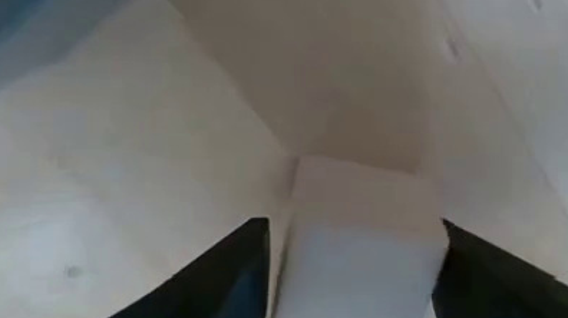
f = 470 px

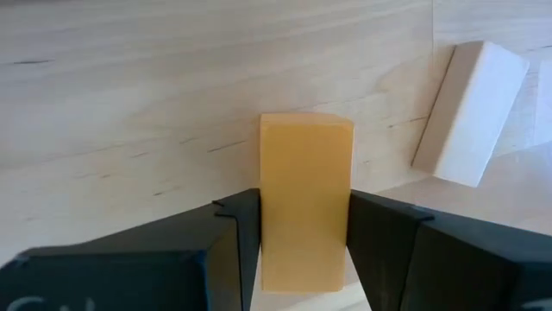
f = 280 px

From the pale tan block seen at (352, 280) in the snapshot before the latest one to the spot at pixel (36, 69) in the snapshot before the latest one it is 8.7 centimetres.
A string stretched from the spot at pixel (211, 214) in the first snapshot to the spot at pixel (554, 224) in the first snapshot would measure 8.6 centimetres.
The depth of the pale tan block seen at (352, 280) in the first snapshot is 8.8 centimetres.
